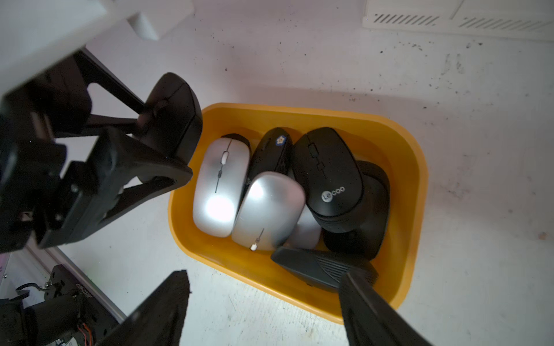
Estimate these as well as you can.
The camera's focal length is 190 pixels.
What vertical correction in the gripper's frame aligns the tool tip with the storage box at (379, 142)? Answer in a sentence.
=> It's 0.029 m up in the gripper's frame.
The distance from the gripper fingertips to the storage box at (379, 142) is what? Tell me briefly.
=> About 0.162 m.
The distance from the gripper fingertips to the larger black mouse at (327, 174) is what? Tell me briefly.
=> About 0.113 m.
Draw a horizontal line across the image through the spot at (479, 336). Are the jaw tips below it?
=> No.
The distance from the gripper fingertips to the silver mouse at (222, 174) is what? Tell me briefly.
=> About 0.145 m.
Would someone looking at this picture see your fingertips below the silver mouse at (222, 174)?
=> Yes.
